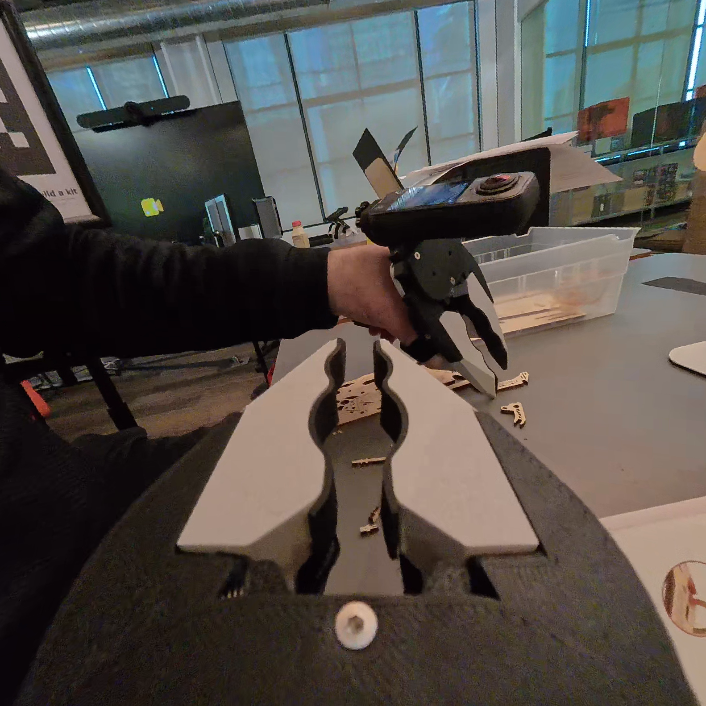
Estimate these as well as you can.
**what depth is the spot at (436, 4) at
Reply in plain English.**
The depth is 14.3 feet.

**what depth is the spot at (68, 365) at
Reply in plain English.**
The depth is 1.5 feet.

**what depth is the spot at (625, 199) at
Reply in plain English.**
The depth is 15.1 feet.

**what depth is the spot at (207, 370) at
Reply in plain English.**
The depth is 8.9 feet.

**what depth is the spot at (139, 390) at
Reply in plain English.**
The depth is 8.5 feet.

**what depth is the spot at (248, 215) at
Reply in plain English.**
The depth is 12.0 feet.

